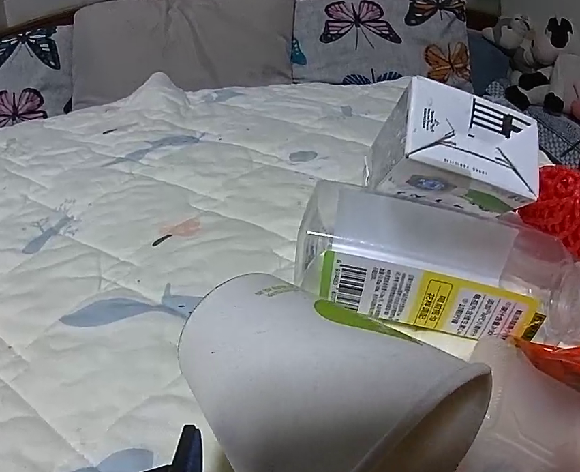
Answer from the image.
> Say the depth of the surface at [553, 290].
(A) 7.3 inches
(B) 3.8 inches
A
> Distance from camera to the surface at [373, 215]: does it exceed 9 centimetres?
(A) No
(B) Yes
B
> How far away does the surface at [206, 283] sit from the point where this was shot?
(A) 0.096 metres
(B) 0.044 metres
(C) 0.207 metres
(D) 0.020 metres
C
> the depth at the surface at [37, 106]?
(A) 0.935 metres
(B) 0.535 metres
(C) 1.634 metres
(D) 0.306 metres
A
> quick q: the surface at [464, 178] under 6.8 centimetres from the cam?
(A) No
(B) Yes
A
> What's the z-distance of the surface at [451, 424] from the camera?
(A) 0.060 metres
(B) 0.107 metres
B
